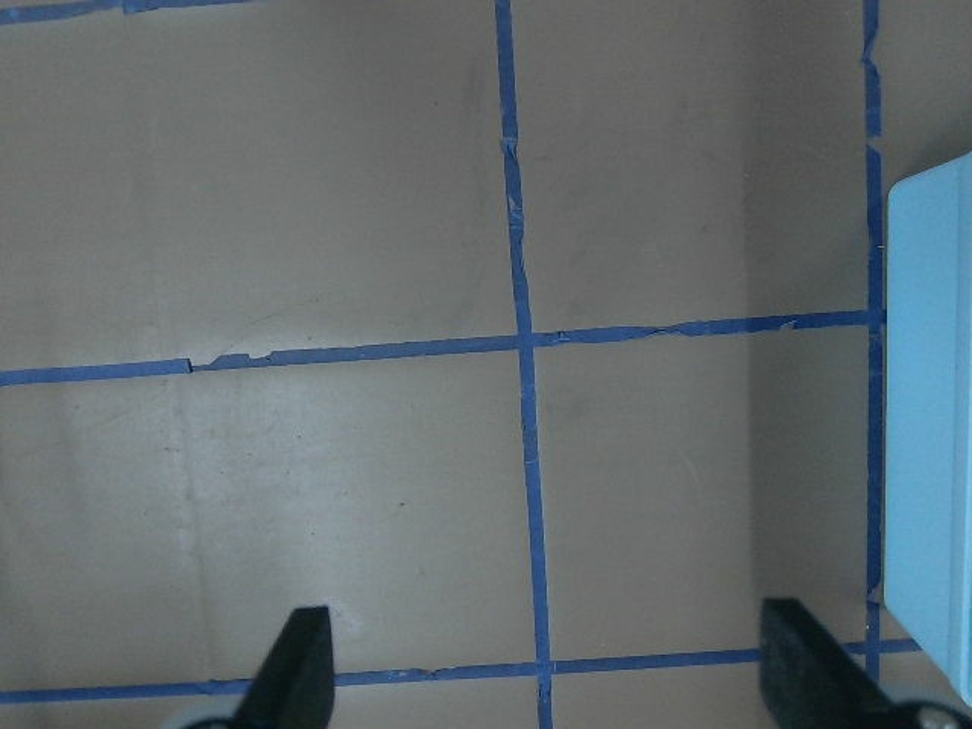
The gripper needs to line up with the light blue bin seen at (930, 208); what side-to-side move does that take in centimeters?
The horizontal offset in the image from the tool tip to the light blue bin seen at (930, 208) is 25.4 cm to the right.

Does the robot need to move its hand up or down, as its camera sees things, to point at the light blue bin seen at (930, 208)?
In this camera frame, the fingers aim at the light blue bin seen at (930, 208) once they move up.

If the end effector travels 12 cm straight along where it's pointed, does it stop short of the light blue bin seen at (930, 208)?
Yes

